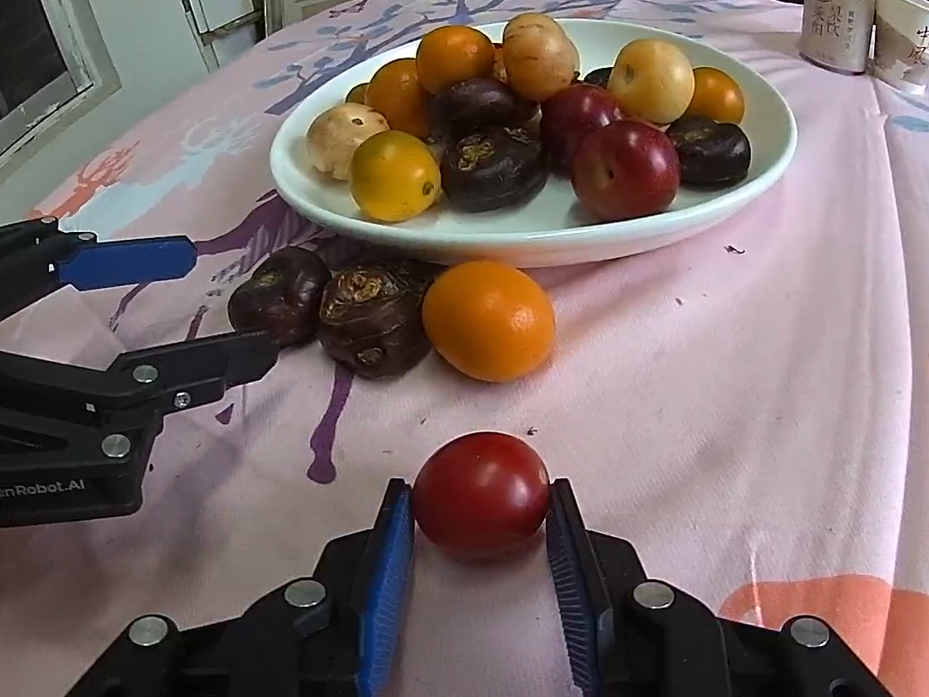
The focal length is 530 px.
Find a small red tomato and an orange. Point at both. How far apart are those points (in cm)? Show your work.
Small red tomato: pixel (480, 494), depth ≈ 10.8 cm
Orange: pixel (489, 320), depth ≈ 14.8 cm
Gap in the image plane ≈ 3.9 cm
Depth gap = 14.8 − 10.8 = 4.0 cm
Straight-line distance = √(gap in the image plane² + depth gap²) = √(3.9² + 4.0²) = 5.6 cm
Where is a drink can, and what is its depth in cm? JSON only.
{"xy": [837, 19], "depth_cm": 28.9}
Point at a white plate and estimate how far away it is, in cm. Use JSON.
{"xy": [754, 189], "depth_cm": 15.8}
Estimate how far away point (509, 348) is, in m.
0.148
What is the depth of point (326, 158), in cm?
22.5
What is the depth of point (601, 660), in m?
0.067
